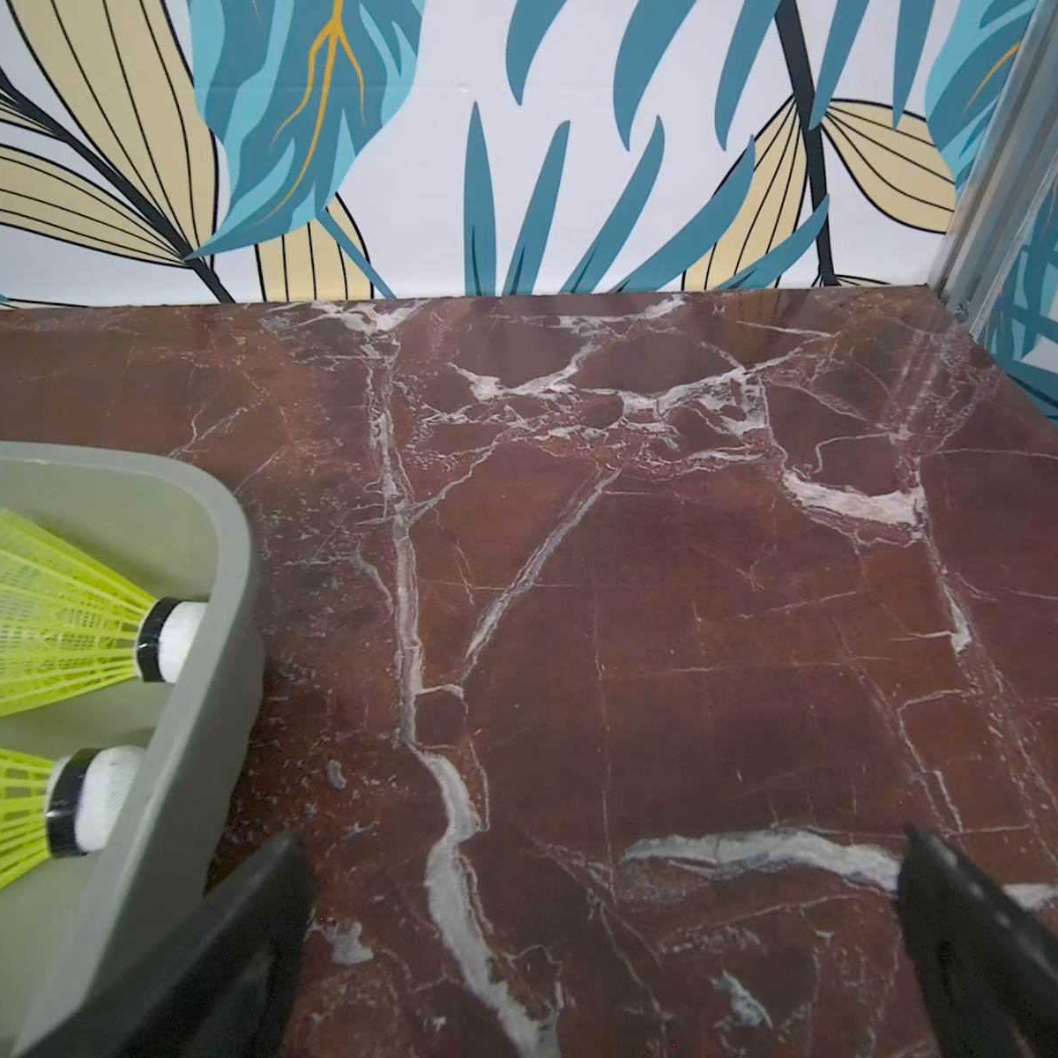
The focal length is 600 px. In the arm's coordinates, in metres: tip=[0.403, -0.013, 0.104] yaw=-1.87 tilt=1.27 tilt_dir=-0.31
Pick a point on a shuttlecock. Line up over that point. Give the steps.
Shuttlecock: pixel (19, 626)
Where the gripper would land: (596, 990)
Offset right in the picture ≈ -0.172 m
Offset up in the picture ≈ 0.072 m
Picture right, in the arm's axes = (cos(yaw), sin(yaw)) = (cos(-1.87), sin(-1.87)) = (-0.295, -0.956)
Picture up, in the arm's axes = (-sin(yaw), cos(yaw)) = (0.956, -0.295)
Move = offset right × picture right + offset up × picture up = -0.172 × (-0.295, -0.956) + 0.072 × (0.956, -0.295) = (0.120, 0.143) m
Goal = tip + move = (0.403, -0.013) + (0.120, 0.143) = (0.523, 0.130) m
Distance to move = √(0.120² + 0.143²) = 0.187 m
Lined up already (within 0.02 m)? 0.187 ≥ 0.02, so no
